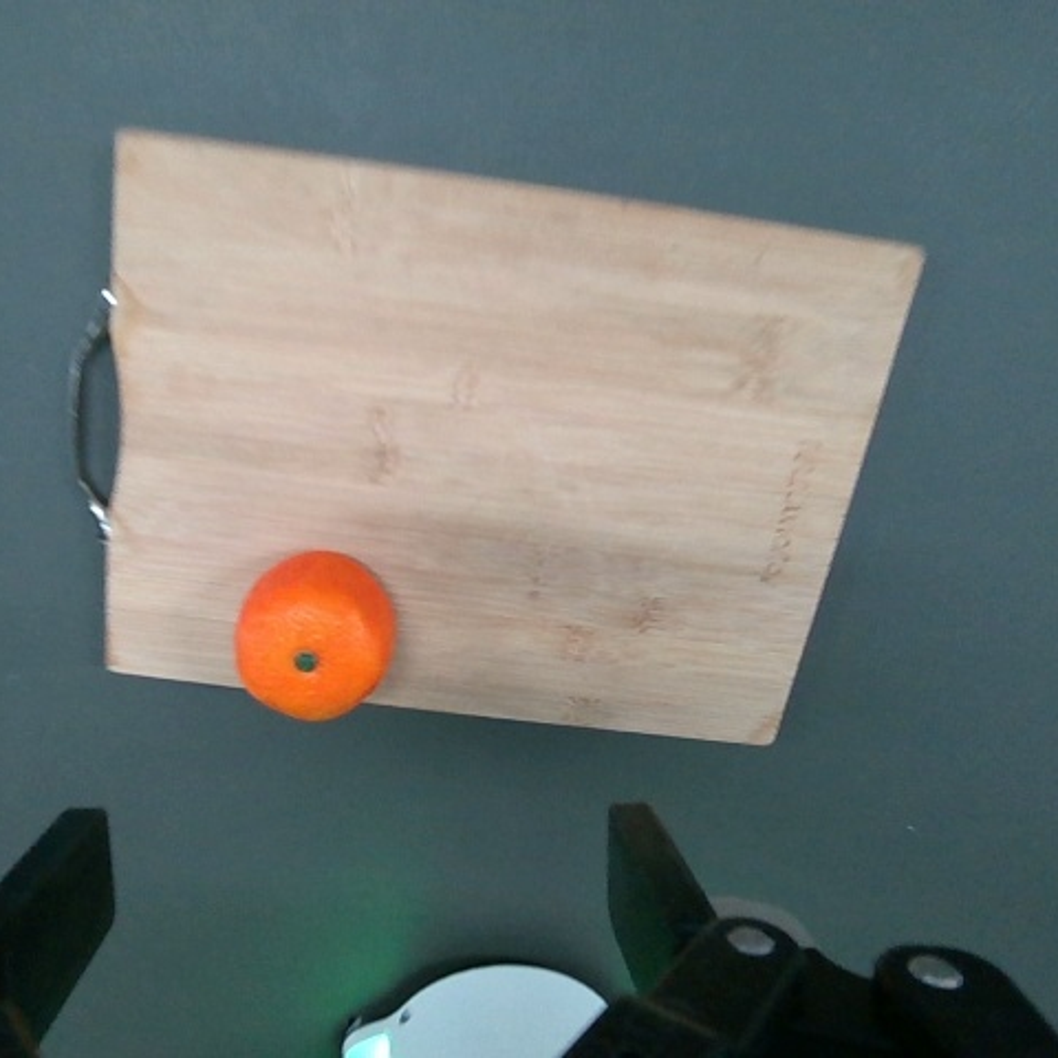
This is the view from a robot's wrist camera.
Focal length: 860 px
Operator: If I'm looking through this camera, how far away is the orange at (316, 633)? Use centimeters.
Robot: About 35 centimeters from the camera.
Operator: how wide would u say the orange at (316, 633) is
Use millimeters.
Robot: Around 66 millimeters across.
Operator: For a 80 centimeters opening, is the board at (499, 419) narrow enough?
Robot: Yes.
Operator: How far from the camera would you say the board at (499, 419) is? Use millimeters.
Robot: It's about 371 millimeters away.
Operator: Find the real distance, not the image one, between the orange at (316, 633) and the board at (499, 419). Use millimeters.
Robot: Somewhere around 120 millimeters.
